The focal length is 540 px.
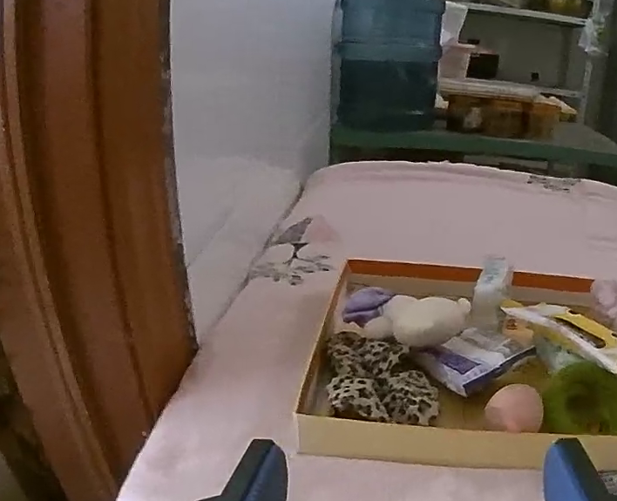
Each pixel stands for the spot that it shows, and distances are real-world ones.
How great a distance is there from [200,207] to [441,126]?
1038 millimetres

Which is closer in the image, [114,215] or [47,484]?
[114,215]

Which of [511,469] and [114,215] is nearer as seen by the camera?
[511,469]

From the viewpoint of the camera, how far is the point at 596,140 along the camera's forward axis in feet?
4.42

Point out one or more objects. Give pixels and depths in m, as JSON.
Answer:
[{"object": "white plush toy", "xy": [420, 318], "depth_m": 0.361}, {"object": "shallow orange-rimmed cardboard tray", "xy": [494, 449], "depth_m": 0.295}]

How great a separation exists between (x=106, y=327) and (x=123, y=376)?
0.04 metres

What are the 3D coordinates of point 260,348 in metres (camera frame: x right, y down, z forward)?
(-0.042, 0.081, 0.443)

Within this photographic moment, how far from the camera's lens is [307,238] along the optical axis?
65.7 centimetres

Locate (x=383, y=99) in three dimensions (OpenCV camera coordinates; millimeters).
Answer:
(181, -392, 1339)

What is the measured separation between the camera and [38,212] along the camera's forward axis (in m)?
0.32

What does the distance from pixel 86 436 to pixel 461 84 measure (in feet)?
4.01

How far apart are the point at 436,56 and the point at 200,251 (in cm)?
103.4

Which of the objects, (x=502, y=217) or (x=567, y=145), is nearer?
(x=502, y=217)

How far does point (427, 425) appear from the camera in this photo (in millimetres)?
307

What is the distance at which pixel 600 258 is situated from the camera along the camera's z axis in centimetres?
60.0

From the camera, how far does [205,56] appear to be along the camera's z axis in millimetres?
438

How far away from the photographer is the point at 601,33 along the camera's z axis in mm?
2028

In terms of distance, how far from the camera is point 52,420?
40.0 cm
